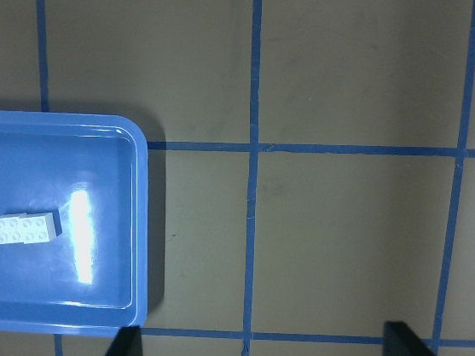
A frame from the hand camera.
jaw tip to the block at pixel (5, 224) distance ... 417 millimeters
